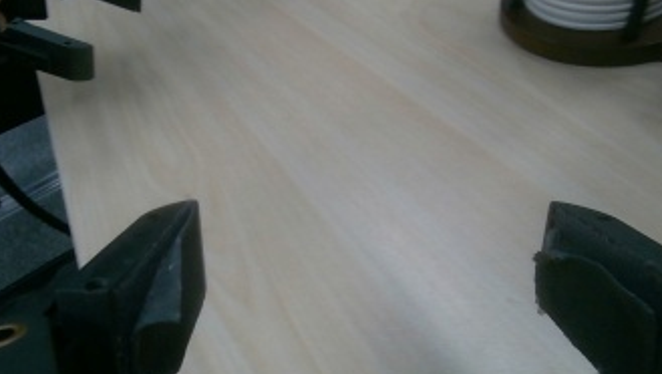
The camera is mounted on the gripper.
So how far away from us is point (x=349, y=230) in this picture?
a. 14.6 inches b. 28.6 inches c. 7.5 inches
c
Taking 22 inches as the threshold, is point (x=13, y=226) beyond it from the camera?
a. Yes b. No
a
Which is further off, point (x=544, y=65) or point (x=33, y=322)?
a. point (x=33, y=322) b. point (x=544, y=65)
b
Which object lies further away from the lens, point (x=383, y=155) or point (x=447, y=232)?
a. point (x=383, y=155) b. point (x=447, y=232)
a
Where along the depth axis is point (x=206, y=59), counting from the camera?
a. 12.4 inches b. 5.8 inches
a
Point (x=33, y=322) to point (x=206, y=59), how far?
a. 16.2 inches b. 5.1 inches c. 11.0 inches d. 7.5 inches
c
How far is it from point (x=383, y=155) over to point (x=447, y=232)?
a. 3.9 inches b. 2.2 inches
b
